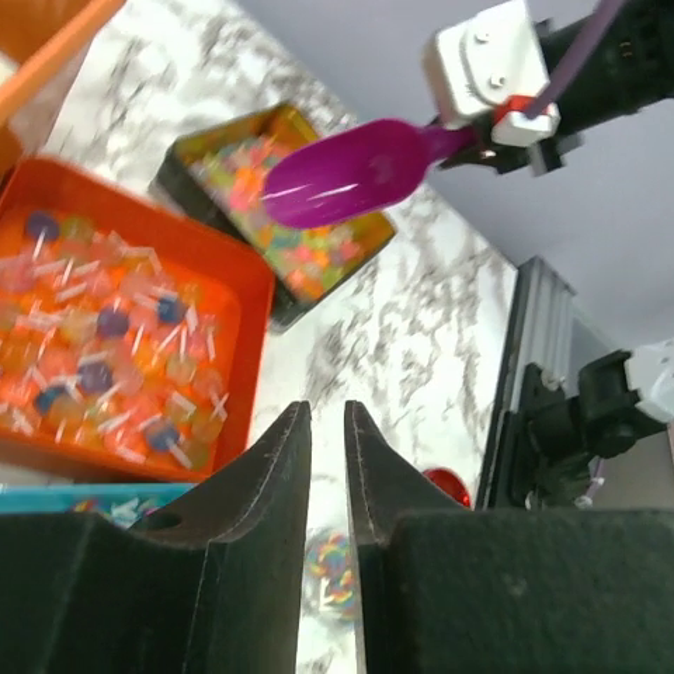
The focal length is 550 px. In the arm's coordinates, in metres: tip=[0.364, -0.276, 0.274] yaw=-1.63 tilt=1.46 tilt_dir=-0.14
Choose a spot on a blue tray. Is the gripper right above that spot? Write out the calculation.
Blue tray: pixel (122, 504)
Where the gripper would land: (105, 559)
Error right in the image ≈ 0.002 m
Error up in the image ≈ 0.032 m
Image right, in the arm's axes = (cos(yaw), sin(yaw)) = (cos(-1.63), sin(-1.63)) = (-0.059, -0.998)
Image up, in the arm's axes = (-sin(yaw), cos(yaw)) = (0.998, -0.059)
Move = error right · image right + error up · image up = 0.002 · (-0.059, -0.998) + 0.032 · (0.998, -0.059) = (0.032, -0.004) m
Goal = tip + move = (0.364, -0.276) + (0.032, -0.004) = (0.396, -0.280) m
Distance to move = √(0.032² + (-0.004)²) = 0.032 m
Lined up (within 0.02 m)? 0.032 ≥ 0.02, so no
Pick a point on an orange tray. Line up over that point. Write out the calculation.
Orange tray: pixel (230, 273)
Where the gripper would land: (105, 559)
Error right in the image ≈ 0.044 m
Error up in the image ≈ 0.221 m
Image right, in the arm's axes = (cos(yaw), sin(yaw)) = (cos(-1.63), sin(-1.63)) = (-0.059, -0.998)
Image up, in the arm's axes = (-sin(yaw), cos(yaw)) = (0.998, -0.059)
Move = error right · image right + error up · image up = 0.044 · (-0.059, -0.998) + 0.221 · (0.998, -0.059) = (0.218, -0.057) m
Goal = tip + move = (0.364, -0.276) + (0.218, -0.057) = (0.582, -0.333) m
Distance to move = √(0.218² + (-0.057)²) = 0.225 m
Lined up before the move (within 0.02 m)? 0.225 ≥ 0.02, so no
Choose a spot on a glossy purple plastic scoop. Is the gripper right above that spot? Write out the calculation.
Glossy purple plastic scoop: pixel (368, 167)
Where the gripper would land: (105, 559)
Error right in the image ≈ 0.088 m
Error up in the image ≈ 0.247 m
Image right, in the arm's axes = (cos(yaw), sin(yaw)) = (cos(-1.63), sin(-1.63)) = (-0.059, -0.998)
Image up, in the arm's axes = (-sin(yaw), cos(yaw)) = (0.998, -0.059)
Move = error right · image right + error up · image up = 0.088 · (-0.059, -0.998) + 0.247 · (0.998, -0.059) = (0.241, -0.102) m
Goal = tip + move = (0.364, -0.276) + (0.241, -0.102) = (0.605, -0.378) m
Distance to move = √(0.241² + (-0.102)²) = 0.262 m
Lined up (within 0.02 m)? 0.262 ≥ 0.02, so no
